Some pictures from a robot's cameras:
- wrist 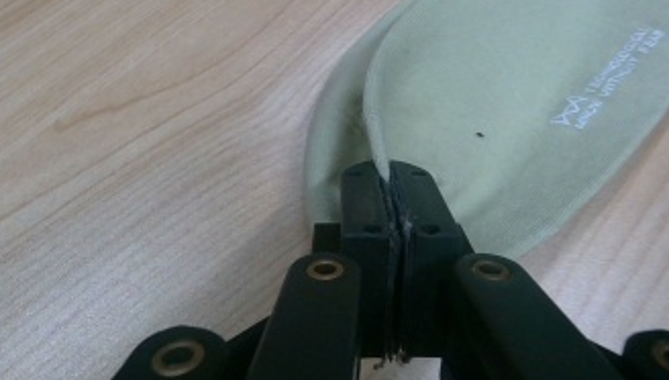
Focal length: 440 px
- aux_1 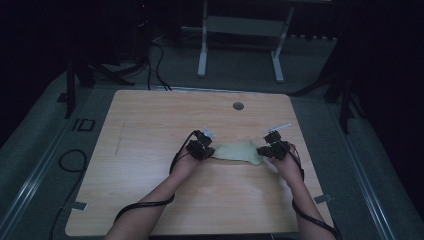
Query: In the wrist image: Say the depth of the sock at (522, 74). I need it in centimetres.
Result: Approx. 12.4cm.
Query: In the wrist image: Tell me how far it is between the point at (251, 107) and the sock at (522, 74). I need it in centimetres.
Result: Approx. 7.9cm.
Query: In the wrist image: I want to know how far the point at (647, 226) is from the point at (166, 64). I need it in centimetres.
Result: Approx. 15.2cm.
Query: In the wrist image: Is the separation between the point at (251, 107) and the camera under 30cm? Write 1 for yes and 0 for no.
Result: 1
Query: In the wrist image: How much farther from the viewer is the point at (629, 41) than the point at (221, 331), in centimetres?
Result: Approx. 2.3cm.
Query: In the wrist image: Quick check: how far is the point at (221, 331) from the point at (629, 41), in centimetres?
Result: Approx. 14.5cm.
